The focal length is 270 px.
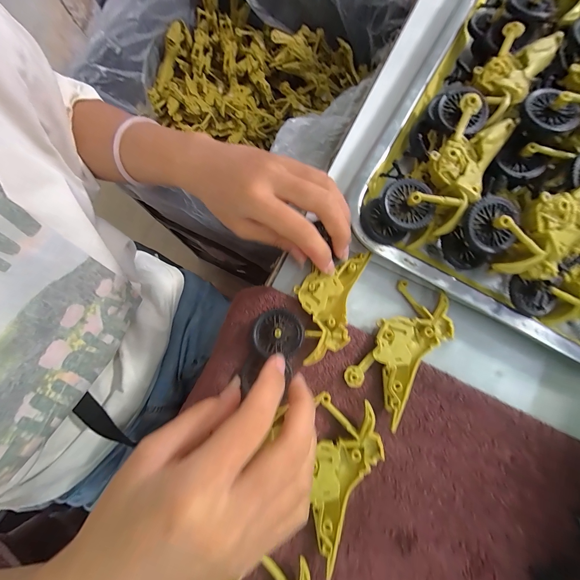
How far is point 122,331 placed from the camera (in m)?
0.266

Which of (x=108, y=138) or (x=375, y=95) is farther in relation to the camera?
(x=108, y=138)

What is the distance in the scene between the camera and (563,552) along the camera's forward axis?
0.589ft

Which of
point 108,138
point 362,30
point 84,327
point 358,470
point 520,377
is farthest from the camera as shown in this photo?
point 362,30

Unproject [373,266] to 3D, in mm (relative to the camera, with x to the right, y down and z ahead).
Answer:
(71, -20, 226)

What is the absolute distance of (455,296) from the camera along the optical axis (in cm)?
20.1

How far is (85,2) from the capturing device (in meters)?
1.072

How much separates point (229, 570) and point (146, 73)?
0.645 meters

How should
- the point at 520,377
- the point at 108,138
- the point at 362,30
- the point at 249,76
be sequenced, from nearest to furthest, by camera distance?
1. the point at 520,377
2. the point at 108,138
3. the point at 362,30
4. the point at 249,76

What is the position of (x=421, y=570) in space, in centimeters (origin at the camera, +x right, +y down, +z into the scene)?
(8.9, 19.1, 18.1)

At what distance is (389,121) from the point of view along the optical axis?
0.229 m

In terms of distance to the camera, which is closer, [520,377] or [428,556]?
[428,556]

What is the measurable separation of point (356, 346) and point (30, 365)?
0.248 m

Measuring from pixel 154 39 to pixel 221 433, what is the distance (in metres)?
0.632

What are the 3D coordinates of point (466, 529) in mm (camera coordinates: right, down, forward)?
(123, 166, 185)

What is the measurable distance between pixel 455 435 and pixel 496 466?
0.034 m

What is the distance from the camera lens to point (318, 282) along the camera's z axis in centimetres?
21.0

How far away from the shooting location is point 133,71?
433mm

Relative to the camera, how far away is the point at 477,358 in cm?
21.2

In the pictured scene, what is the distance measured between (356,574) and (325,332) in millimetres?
163

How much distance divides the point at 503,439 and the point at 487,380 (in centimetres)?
4.1

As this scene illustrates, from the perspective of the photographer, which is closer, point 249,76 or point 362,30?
point 362,30

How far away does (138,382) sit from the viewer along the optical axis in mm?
293
